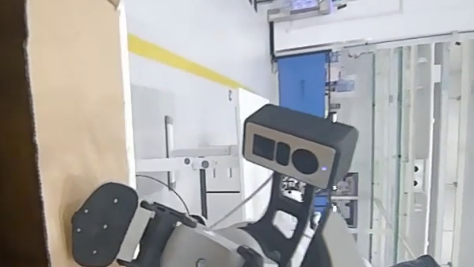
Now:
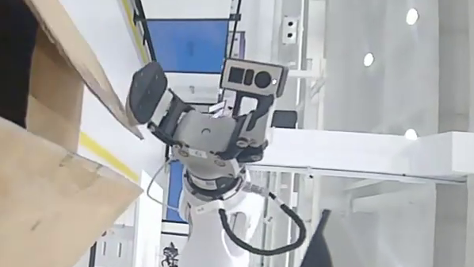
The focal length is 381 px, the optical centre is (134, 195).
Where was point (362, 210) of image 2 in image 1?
out of view
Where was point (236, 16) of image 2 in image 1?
out of view
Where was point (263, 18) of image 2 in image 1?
out of view
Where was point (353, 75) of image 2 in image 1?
out of view
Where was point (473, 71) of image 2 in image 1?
out of view
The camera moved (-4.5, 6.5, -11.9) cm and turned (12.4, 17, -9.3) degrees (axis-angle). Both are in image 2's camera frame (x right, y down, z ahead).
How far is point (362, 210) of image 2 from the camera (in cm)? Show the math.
Same point in image 1: out of view, so can't triangulate
Estimated depth ~ 656.5 cm
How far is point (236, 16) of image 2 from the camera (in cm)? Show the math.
Same point in image 1: out of view, so can't triangulate
Estimated depth ~ 384.2 cm
